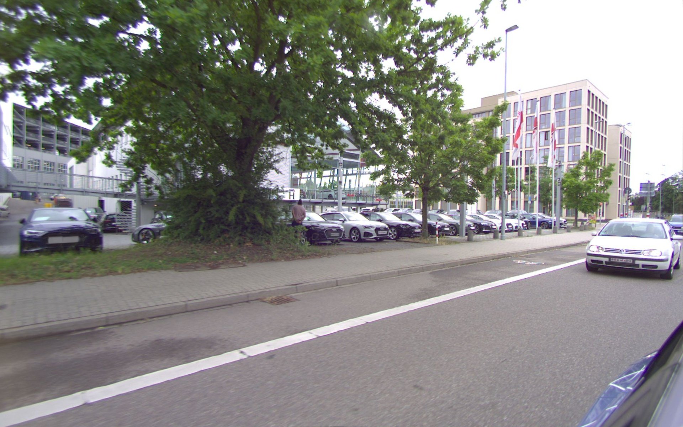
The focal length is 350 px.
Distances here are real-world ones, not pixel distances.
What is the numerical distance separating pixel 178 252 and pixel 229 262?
1.34 meters

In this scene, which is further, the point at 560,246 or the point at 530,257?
the point at 560,246

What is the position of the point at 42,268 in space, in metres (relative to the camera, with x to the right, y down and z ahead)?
(-5.62, 1.08, 6.75)

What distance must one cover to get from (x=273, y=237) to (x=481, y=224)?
1743 centimetres

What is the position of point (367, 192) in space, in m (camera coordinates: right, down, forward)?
(3.23, -1.72, 37.55)

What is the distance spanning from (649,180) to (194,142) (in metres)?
62.6

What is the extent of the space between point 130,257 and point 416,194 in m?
13.1

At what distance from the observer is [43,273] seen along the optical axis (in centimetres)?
637

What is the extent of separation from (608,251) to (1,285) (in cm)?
1263

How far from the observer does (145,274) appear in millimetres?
6751

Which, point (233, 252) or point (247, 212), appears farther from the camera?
point (247, 212)

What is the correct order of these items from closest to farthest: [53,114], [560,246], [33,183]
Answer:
[53,114] < [560,246] < [33,183]

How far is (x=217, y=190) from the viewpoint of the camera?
31.2ft

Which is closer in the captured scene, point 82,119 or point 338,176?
point 82,119

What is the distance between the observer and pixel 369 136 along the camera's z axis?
26.2 ft

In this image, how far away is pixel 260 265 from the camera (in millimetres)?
8248

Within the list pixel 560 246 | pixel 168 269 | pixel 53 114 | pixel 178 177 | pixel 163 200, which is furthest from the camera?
pixel 560 246

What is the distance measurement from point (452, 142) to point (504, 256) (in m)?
4.45

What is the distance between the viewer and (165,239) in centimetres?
1063

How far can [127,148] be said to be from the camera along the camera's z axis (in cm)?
1089

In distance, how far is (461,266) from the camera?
394 inches

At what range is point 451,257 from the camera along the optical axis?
35.8 feet

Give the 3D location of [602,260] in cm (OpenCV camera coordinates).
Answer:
(681, 126, 906)
